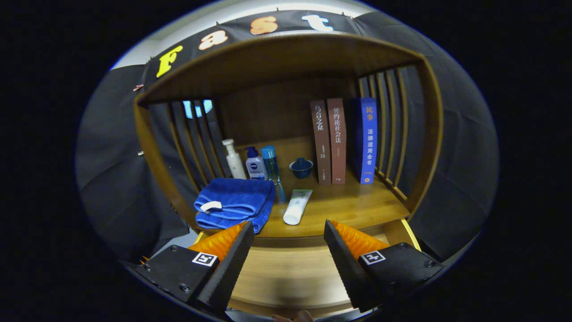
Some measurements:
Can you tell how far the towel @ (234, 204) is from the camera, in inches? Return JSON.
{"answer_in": 11.5}
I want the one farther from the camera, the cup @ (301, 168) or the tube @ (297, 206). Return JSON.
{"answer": "cup"}
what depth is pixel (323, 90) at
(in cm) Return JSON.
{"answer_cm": 42.7}
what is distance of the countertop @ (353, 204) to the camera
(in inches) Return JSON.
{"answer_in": 12.5}
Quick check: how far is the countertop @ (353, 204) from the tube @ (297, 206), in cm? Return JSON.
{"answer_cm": 13.6}
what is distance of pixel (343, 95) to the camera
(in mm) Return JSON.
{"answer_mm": 428}
